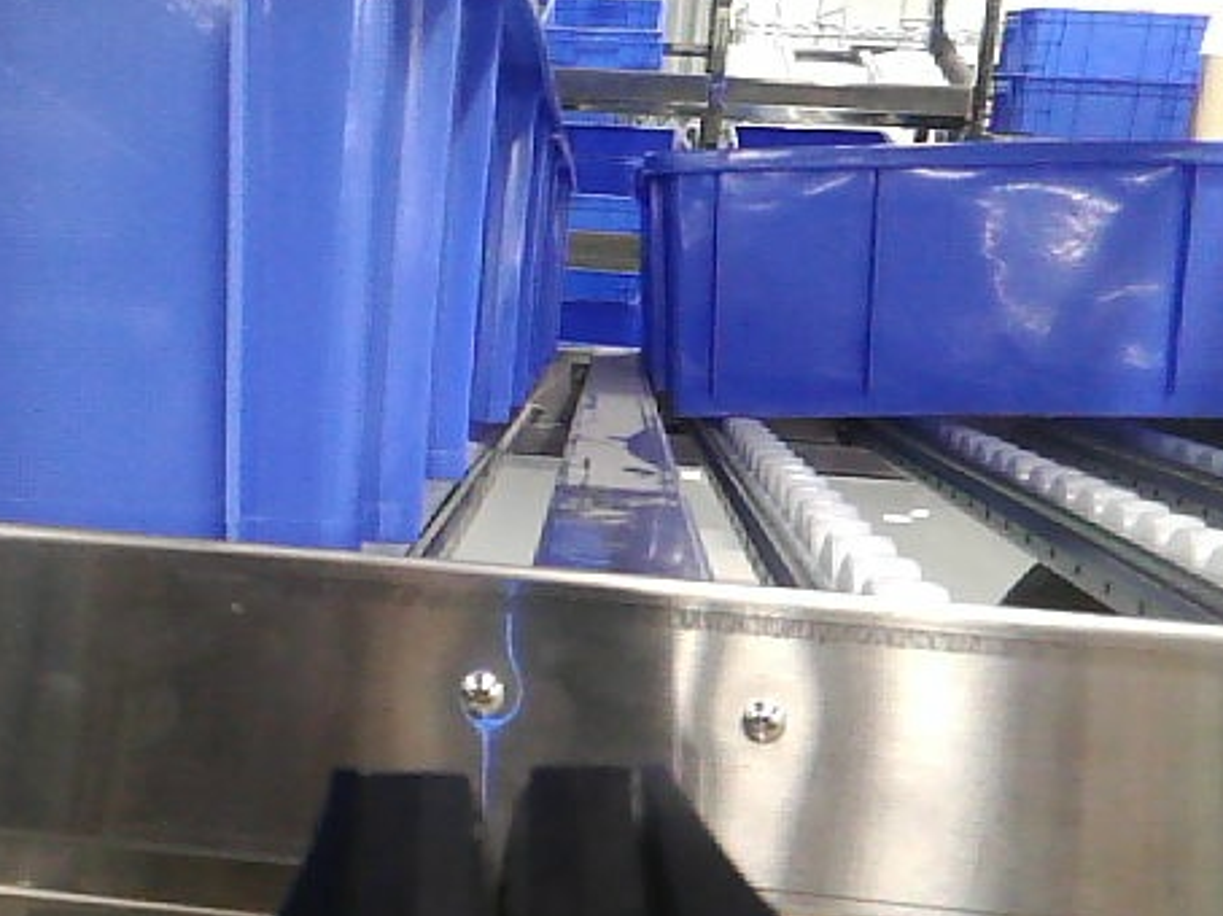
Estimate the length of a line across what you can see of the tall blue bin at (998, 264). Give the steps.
Actual size: about 16.4 cm
Edge pixels: (998, 146), (998, 413)
Size in the image = 413 - 146 = 267 px
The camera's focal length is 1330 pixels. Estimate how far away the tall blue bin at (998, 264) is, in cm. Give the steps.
Depth = focal length * actual size / size in the image = 1330 * 16.4 / 267 = 81.7 cm
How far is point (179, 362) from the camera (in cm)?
27.8
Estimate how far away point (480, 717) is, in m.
0.264
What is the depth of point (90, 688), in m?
0.266
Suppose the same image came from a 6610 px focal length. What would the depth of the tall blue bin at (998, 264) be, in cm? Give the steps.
Depth = focal length * actual size / size in the image = 6610 * 16.4 / 267 = 406.0 cm
